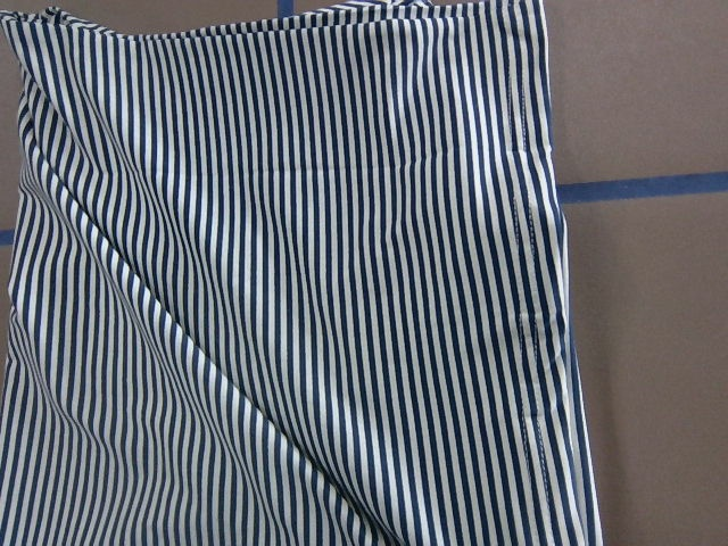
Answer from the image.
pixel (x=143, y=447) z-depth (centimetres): 28.3
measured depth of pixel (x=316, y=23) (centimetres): 28.8
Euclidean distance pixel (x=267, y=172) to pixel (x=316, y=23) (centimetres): 8.6
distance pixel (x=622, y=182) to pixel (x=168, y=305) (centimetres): 24.4
